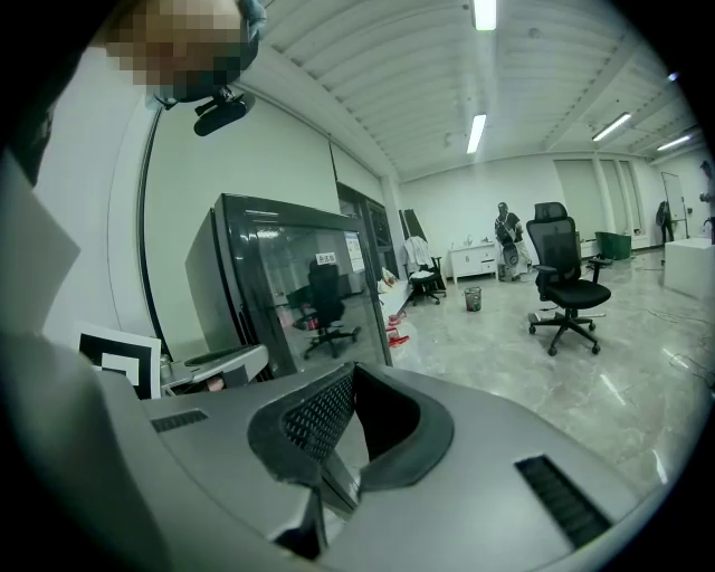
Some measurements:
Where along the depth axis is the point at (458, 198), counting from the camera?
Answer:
330.5 centimeters
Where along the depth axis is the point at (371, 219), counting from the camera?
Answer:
267.3 centimeters
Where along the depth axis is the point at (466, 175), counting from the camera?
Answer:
311.5 centimeters
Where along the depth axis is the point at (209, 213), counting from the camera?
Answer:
19.2 centimeters
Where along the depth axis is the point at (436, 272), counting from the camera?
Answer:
279.2 centimeters
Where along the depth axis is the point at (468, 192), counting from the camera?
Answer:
317.1 centimeters
